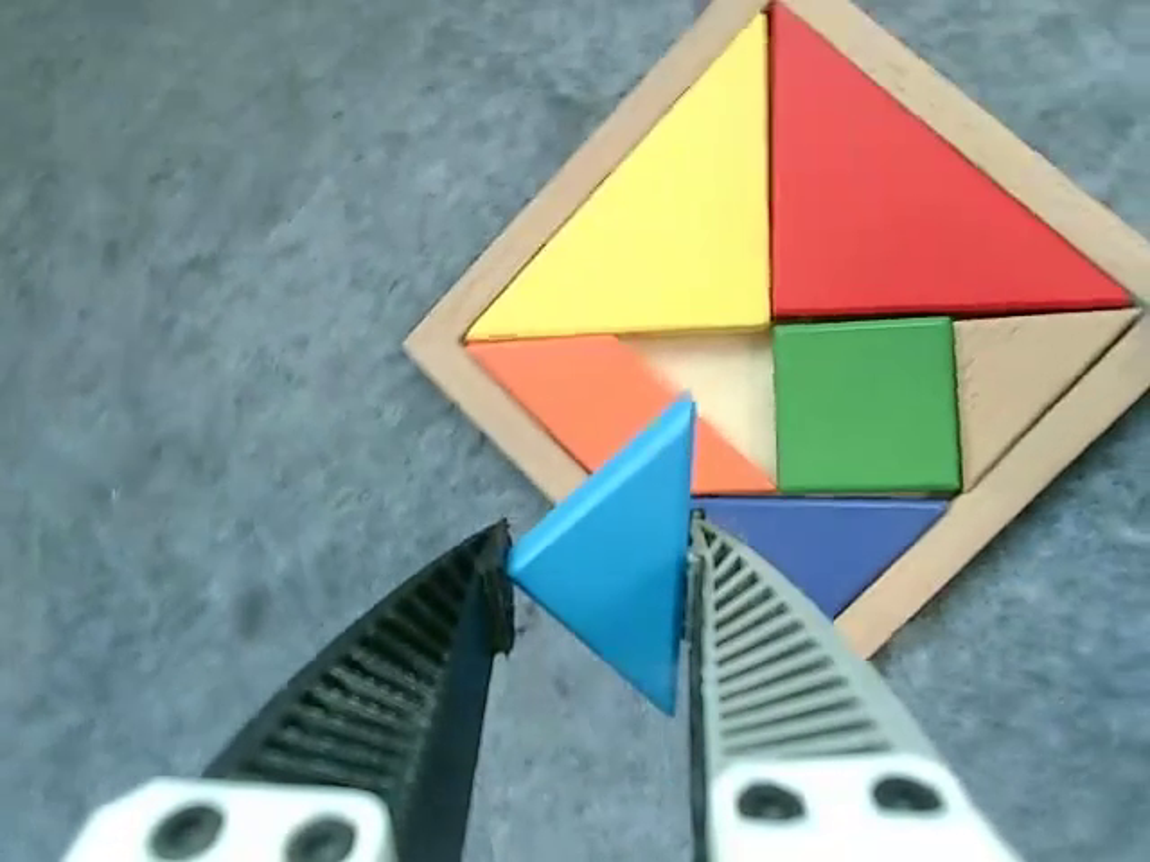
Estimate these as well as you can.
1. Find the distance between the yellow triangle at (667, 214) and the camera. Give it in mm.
174 millimeters
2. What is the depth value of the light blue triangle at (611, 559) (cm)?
11.5 centimeters
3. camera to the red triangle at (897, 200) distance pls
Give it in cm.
16.4 centimeters
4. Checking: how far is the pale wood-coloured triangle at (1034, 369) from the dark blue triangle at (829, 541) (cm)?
5.1 centimeters
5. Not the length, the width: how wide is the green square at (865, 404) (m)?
0.034 meters
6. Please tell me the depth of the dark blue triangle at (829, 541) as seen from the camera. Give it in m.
0.163 meters
